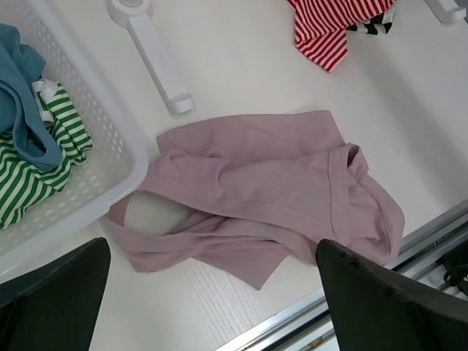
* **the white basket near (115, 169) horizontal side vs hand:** Left.
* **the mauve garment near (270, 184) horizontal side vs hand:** Right.
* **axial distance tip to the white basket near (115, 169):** 21.3 centimeters.
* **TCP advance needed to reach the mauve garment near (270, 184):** 21.6 centimeters.
